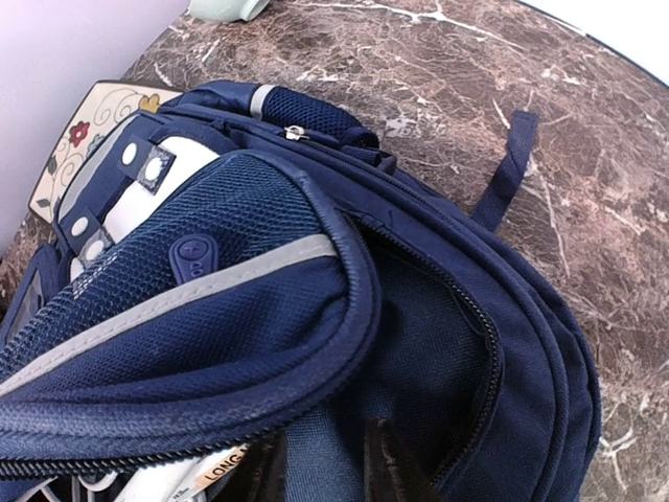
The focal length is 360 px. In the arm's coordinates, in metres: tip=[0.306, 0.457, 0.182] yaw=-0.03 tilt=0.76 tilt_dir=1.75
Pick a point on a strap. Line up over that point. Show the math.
Strap: pixel (491, 208)
Spot straight below the gripper: (331, 428)
Error right in the image ≈ 0.102 m
Error up in the image ≈ 0.129 m
Image right, in the arm's axes = (cos(yaw), sin(yaw)) = (cos(-0.03), sin(-0.03)) = (1.000, -0.030)
Image up, in the arm's axes = (-sin(yaw), cos(yaw)) = (0.030, 1.000)
Move = error right × image right + error up × image up = 0.102 × (1.000, -0.030) + 0.129 × (0.030, 1.000) = (0.106, 0.126) m
Goal = tip + move = (0.306, 0.457) + (0.106, 0.126) = (0.412, 0.583) m
Distance to move = √(0.106² + 0.126²) = 0.165 m
Lined up before the move (within 0.02 m)? 0.165 ≥ 0.02, so no
